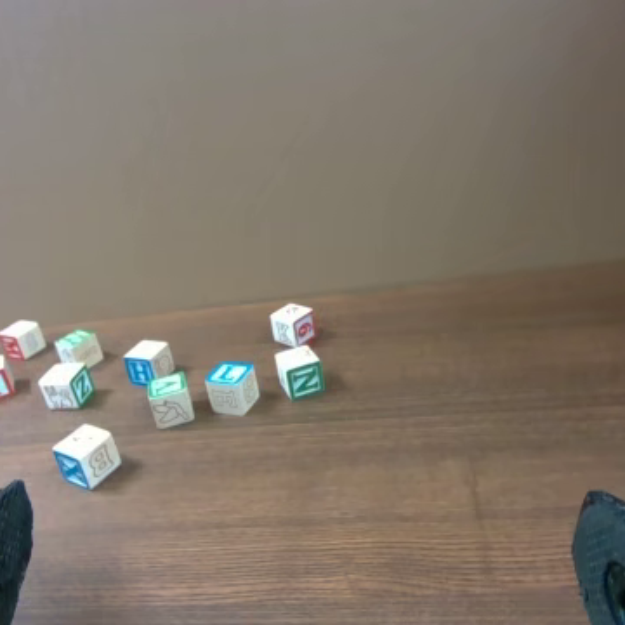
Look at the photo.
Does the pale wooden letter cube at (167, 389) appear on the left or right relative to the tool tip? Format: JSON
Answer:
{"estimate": "left"}
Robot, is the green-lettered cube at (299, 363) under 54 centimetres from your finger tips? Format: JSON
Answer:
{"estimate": true}
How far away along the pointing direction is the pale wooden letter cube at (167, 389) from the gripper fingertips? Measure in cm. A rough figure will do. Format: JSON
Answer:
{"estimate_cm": 30}
